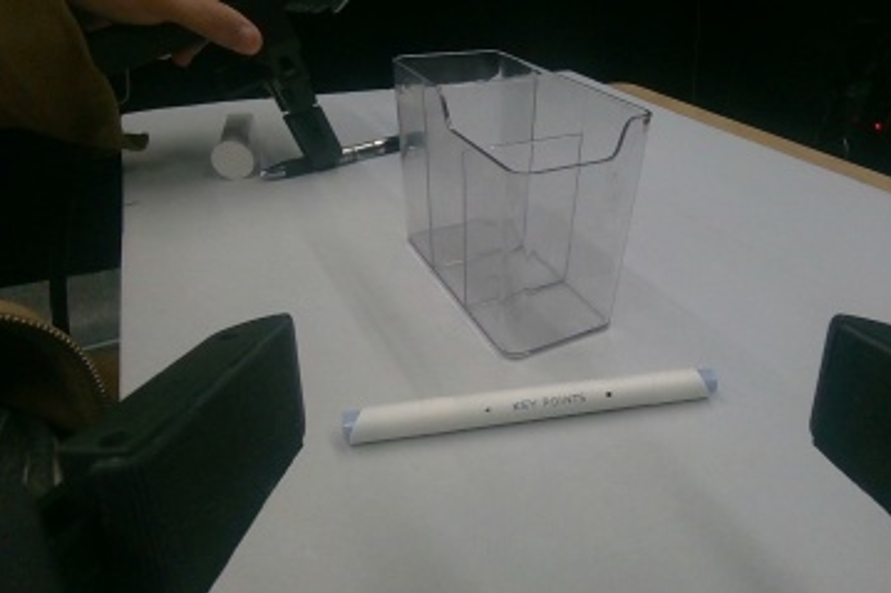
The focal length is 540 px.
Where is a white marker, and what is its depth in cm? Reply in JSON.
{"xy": [443, 415], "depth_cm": 19.6}
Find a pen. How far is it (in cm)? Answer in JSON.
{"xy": [291, 167], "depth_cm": 38.5}
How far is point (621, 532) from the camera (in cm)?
17.0
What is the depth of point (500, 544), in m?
0.165
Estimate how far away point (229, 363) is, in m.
0.069
